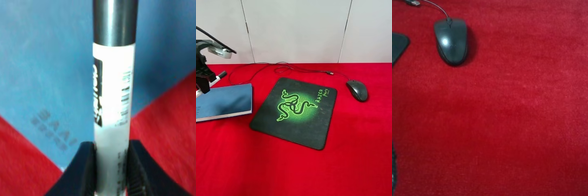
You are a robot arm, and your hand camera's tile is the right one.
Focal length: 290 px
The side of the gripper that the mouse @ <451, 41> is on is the left.
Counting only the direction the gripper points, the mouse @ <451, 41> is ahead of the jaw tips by 14.4 in.
